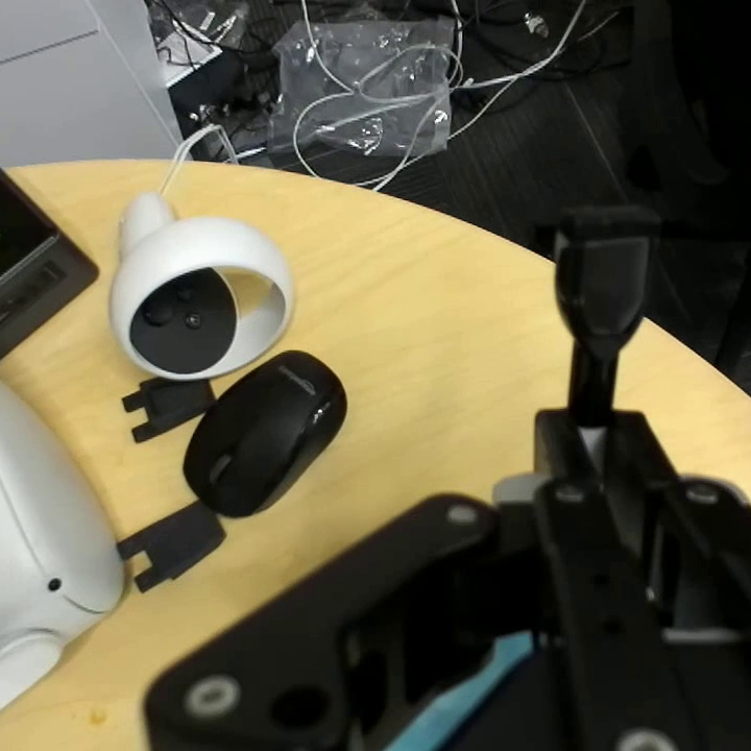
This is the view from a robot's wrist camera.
The white controller seen at (203, 297) has a width of 0.09 m.
The actual distance between the black mouse seen at (266, 433) and the white controller seen at (203, 297) is close to 0.09 m.
